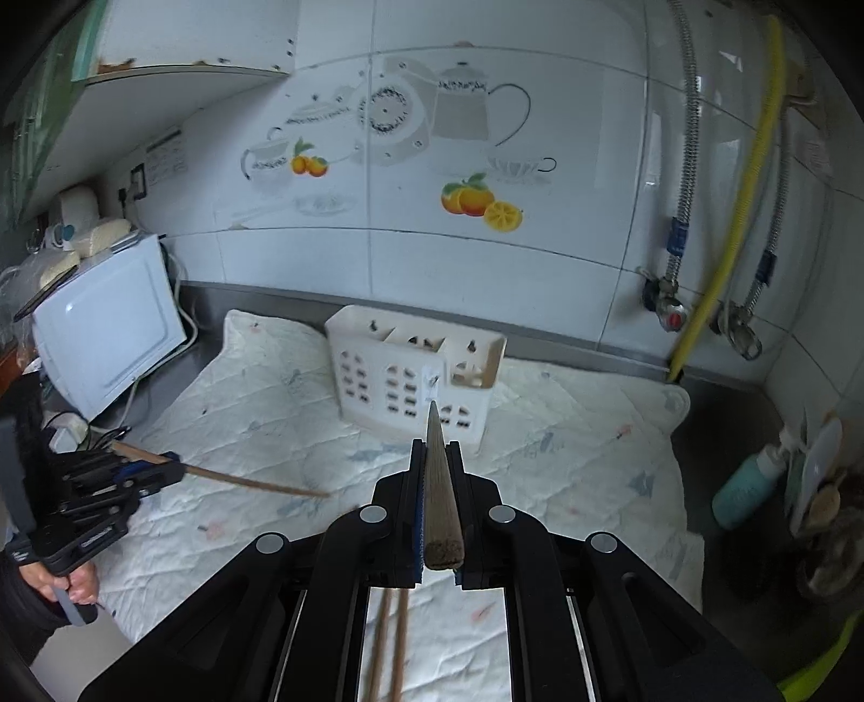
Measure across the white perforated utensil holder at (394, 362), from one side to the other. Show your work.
True span ≈ 15.1 cm
Edge pixels: (394, 437), (419, 317)
Apparent span = √((419 − 394)² + (437 − 317)²) = 123 px
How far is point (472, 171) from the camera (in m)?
0.337
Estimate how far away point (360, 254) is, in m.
0.442
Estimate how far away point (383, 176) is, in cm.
36.8
